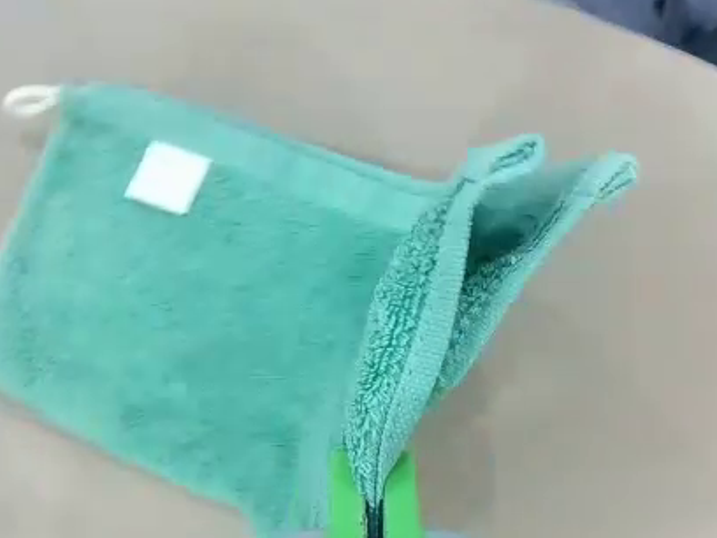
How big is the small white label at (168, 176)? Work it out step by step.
Real span ≈ 3.2 cm
Opposite edges: (156, 209), (179, 147)
Span in pixels = √((179 − 156)² + (209 − 147)²) = 66 px
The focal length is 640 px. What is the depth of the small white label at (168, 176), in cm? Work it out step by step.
Distance = focal length × real span / span in pixels = 640 × 3.2 / 66 = 31.0 cm
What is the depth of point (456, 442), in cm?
30.8
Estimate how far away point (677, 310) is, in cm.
30.7
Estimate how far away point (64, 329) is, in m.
0.298
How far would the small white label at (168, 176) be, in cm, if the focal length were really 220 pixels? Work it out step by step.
Distance = focal length × real span / span in pixels = 220 × 3.2 / 66 = 10.7 cm
